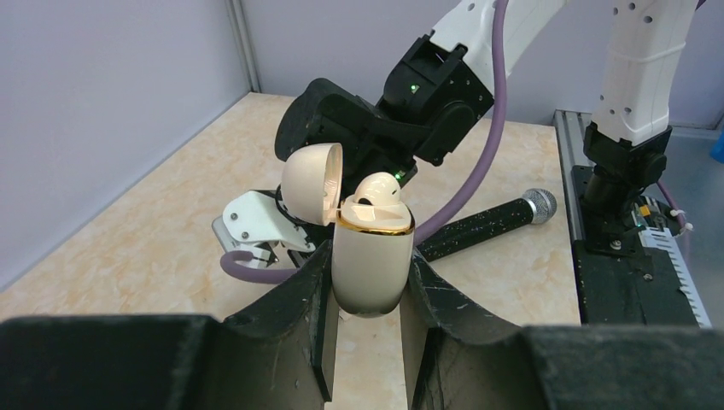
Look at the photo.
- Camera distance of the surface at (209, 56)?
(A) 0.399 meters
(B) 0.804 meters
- (B) 0.804 meters
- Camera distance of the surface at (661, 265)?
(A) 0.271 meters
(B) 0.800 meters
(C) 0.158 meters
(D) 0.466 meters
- (D) 0.466 meters
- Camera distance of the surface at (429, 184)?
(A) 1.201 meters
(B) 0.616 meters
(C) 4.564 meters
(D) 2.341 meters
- (B) 0.616 meters
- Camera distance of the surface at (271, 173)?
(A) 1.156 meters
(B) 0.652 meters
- (B) 0.652 meters
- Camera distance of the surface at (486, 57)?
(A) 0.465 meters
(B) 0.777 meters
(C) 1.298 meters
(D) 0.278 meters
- (D) 0.278 meters
